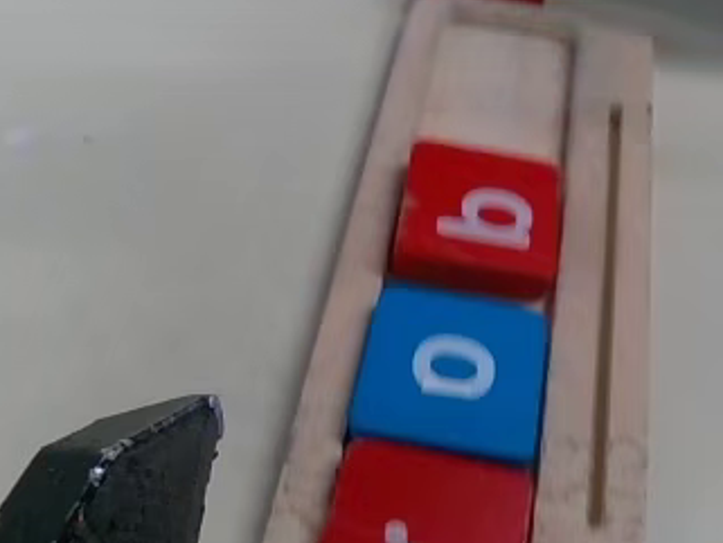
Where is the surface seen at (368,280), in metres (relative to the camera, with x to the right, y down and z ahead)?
(0.001, 0.002, 0.168)

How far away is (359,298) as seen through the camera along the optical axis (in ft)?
0.542

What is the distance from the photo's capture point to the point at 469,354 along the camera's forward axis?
0.154 meters

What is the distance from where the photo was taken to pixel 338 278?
16.9 centimetres

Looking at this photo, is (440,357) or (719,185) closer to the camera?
(440,357)

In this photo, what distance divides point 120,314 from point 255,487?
4.5cm

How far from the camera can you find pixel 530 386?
0.150 metres

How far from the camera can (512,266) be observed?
0.541 ft

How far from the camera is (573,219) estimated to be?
0.589 ft

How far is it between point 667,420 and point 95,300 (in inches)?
4.22

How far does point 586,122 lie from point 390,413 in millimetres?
89

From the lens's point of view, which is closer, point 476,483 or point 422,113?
point 476,483

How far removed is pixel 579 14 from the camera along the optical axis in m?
0.227

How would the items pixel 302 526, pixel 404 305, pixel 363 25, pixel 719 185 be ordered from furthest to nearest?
pixel 363 25 → pixel 719 185 → pixel 404 305 → pixel 302 526

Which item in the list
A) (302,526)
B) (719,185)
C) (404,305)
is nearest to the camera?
(302,526)

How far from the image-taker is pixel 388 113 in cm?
20.0

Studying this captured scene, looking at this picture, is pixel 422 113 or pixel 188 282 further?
pixel 422 113

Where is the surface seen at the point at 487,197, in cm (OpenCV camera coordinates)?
(2.5, -1.4, 17.6)

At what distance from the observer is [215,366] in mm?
161

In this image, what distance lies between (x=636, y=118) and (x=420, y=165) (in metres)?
0.055

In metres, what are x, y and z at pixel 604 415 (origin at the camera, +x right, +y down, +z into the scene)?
(0.043, 0.025, 0.152)

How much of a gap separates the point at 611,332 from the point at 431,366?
0.120ft

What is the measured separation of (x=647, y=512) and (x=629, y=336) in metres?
0.035
